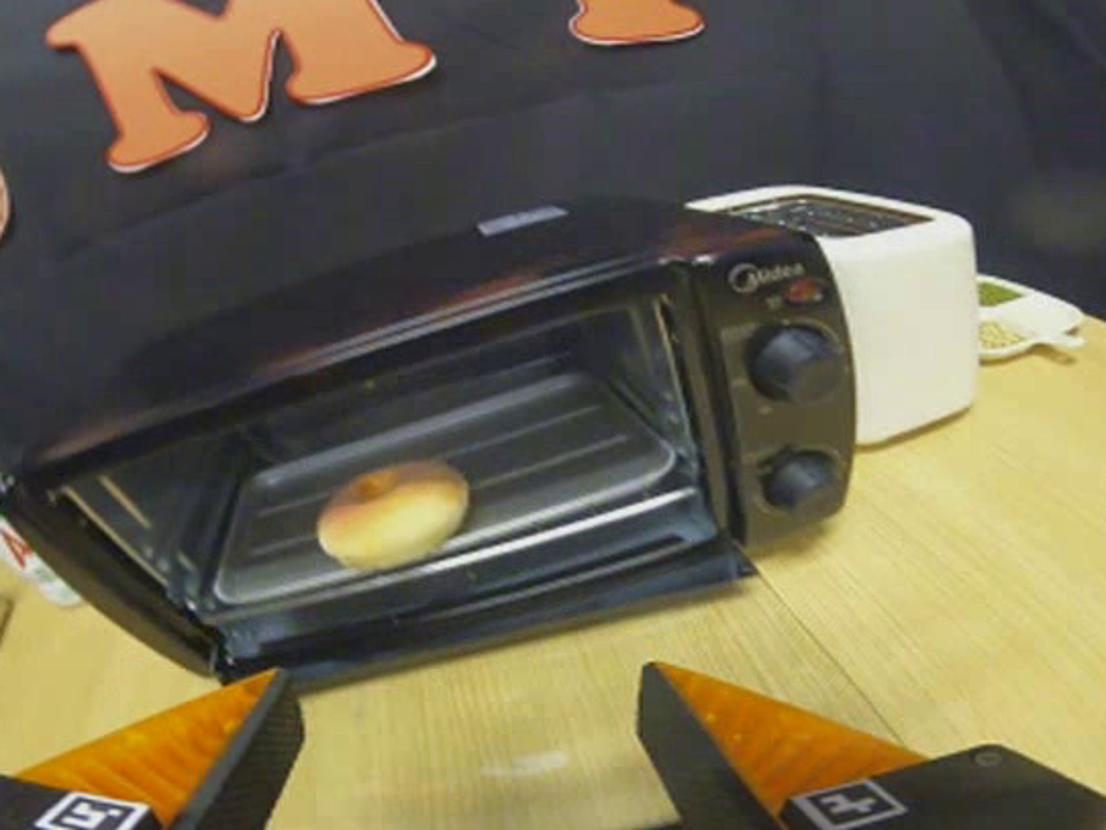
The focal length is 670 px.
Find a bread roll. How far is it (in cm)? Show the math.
Position in the image: (388, 519)
Edges: (319, 534), (468, 497)
Size in the image = sqrt((468 - 319)^2 + (534 - 497)^2) = 154 px
True size ≈ 7.0 cm
Depth = focal length * true size / size in the image = 670 * 7.0 / 154 = 30.5 cm
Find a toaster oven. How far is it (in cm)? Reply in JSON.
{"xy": [686, 461], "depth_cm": 27.3}
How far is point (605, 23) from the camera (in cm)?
57.8
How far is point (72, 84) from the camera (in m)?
0.57
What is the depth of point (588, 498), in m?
0.29
